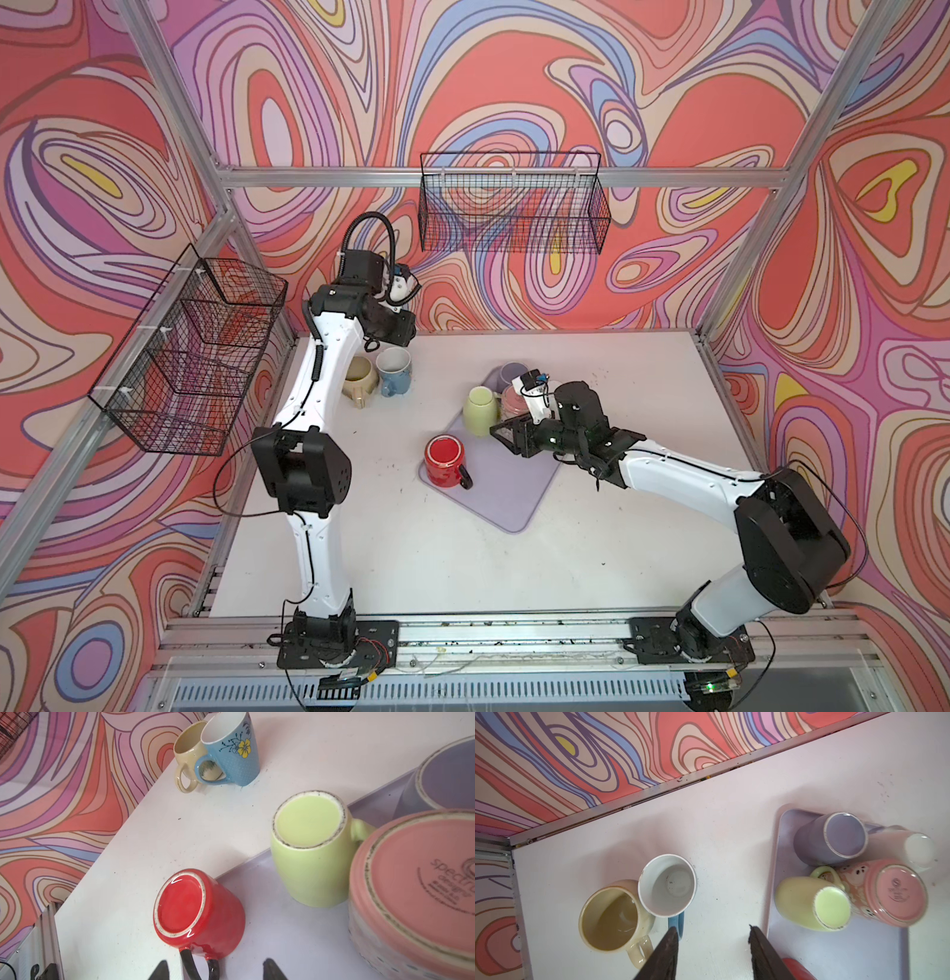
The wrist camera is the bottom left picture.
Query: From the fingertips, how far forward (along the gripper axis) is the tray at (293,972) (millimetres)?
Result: Approx. 74 millimeters.
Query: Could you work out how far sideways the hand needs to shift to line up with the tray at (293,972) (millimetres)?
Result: 88 millimeters to the right.
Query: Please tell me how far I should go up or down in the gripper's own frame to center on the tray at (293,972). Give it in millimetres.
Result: 110 millimeters down.
